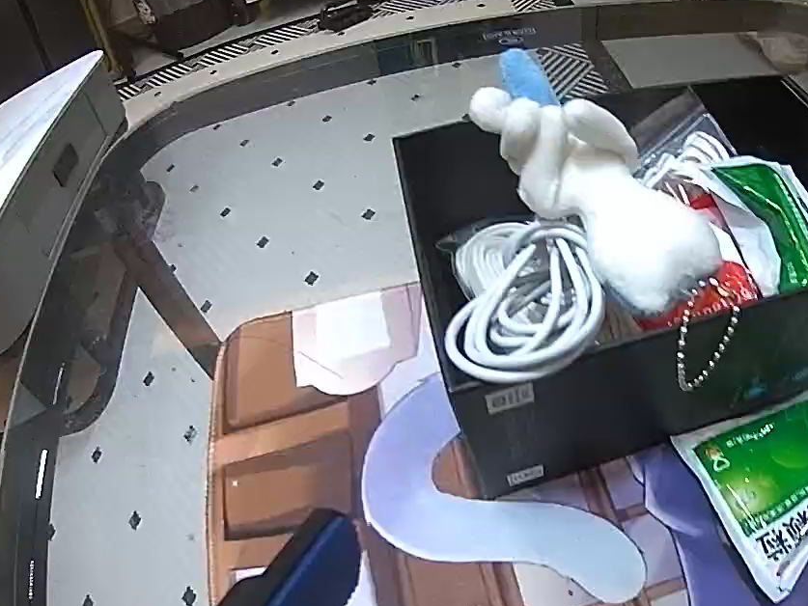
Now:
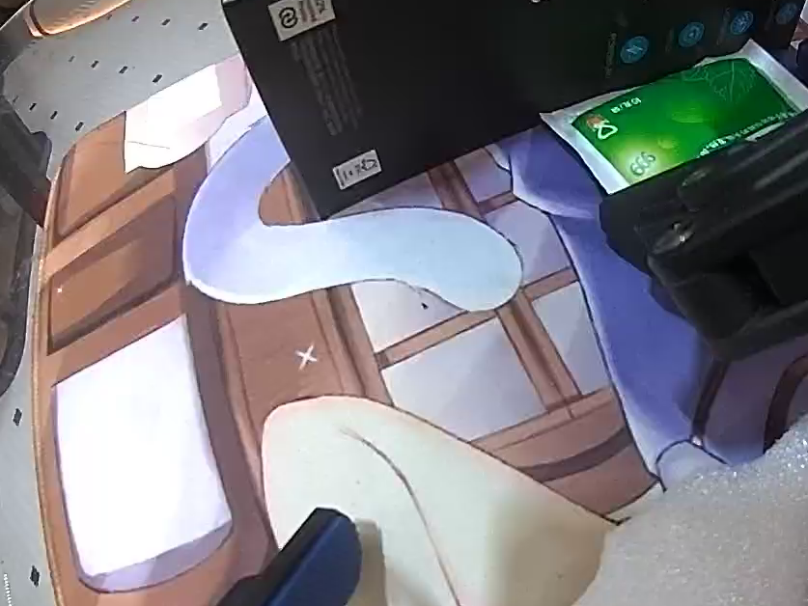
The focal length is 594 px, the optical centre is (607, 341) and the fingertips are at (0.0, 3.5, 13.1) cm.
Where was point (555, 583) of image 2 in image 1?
out of view
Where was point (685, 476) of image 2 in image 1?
out of view
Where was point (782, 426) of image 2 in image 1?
out of view
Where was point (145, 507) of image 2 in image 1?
out of view
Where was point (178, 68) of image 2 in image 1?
[339, 271]
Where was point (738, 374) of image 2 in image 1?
out of view
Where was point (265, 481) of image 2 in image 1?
out of view
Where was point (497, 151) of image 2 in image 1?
[634, 464]
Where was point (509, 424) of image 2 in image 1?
out of view
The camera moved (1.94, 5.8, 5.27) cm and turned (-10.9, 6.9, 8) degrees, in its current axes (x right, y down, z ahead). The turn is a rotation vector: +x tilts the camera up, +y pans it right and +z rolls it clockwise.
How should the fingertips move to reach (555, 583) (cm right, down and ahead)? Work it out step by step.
Same point in image 1: out of view, so can't triangulate
Estimated depth ≈ 11.7 cm
Right of the camera ≈ -1.1 cm
Down from the camera ≈ 5.1 cm
Offset = (right, down, depth) - fingertips = (-1.1, 5.1, 11.7) - (0.0, 3.5, 13.1) = (-1.1, 1.6, -1.4) cm
Between the fingers? maybe
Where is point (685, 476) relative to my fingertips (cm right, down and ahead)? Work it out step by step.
Same point in image 1: out of view, so can't triangulate
Estimated depth ≈ 12.9 cm
Right of the camera = (x - centre x) × depth / focal length = (685 - 607) × 12.9 / 594 = 1.7 cm
Down from the camera = (y - centre y) × depth / focal length = (476 - 341) × 12.9 / 594 = 2.9 cm
Offset = (right, down, depth) - fingertips = (1.7, 2.9, 12.9) - (0.0, 3.5, 13.1) = (1.7, -0.6, -0.2) cm
Between the fingers? yes
